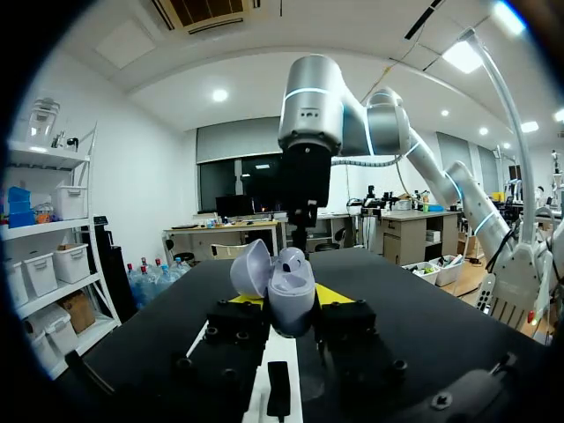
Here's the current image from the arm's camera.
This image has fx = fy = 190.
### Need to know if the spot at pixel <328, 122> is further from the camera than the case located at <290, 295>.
Yes

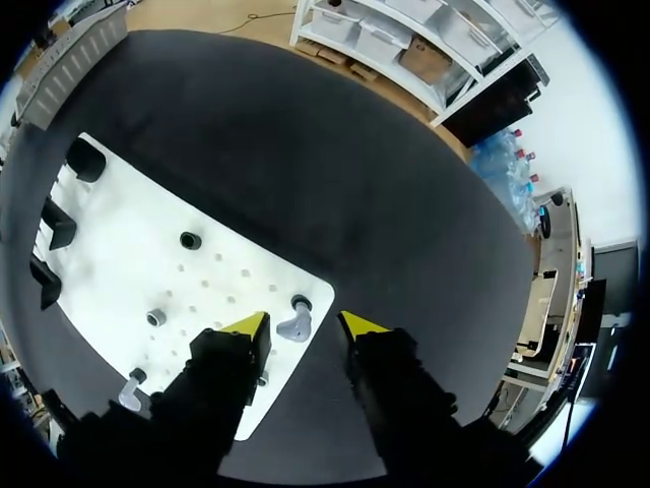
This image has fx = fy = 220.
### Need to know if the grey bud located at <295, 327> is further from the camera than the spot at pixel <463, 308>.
No

